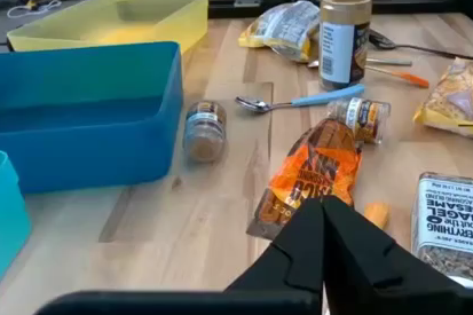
Q: Looking at this image, which object is farther from the gripper's fingertips: the bagel seasoning jar located at (450, 228) or the orange snack bag located at (309, 171)?
A: the orange snack bag
Q: Is the brown-lidded jar located at (345, 34) to the left or right of the bagel seasoning jar located at (450, 228) in the image?
A: left
Q: When the orange snack bag located at (309, 171) is moved to the brown-lidded jar located at (345, 34), is the motion up or down in the image?
A: up
Q: Okay, so there's the bagel seasoning jar located at (450, 228). Is the brown-lidded jar located at (345, 34) farther from the camera than that, or closer?
A: farther
